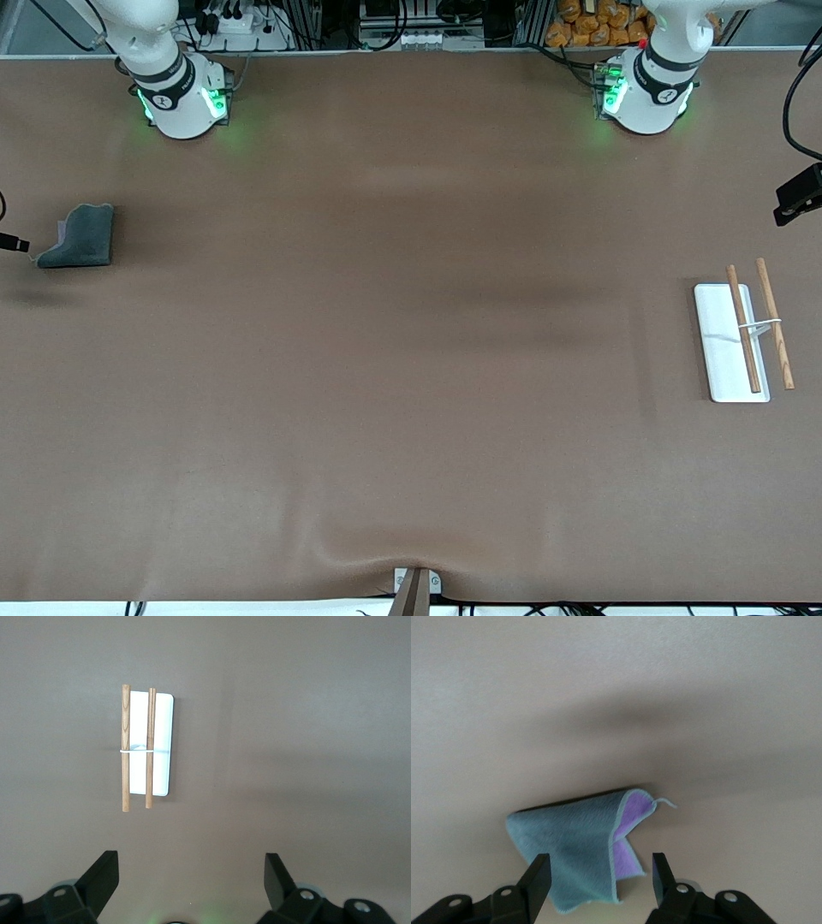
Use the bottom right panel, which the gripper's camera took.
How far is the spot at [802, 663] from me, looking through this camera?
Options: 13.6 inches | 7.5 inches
7.5 inches
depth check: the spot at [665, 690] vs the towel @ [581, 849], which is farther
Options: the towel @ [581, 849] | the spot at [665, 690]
the towel @ [581, 849]
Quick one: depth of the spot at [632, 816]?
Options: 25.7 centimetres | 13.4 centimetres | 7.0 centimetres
25.7 centimetres
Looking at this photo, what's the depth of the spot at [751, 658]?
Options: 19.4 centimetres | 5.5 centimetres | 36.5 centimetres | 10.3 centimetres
19.4 centimetres
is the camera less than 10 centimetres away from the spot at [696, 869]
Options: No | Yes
No
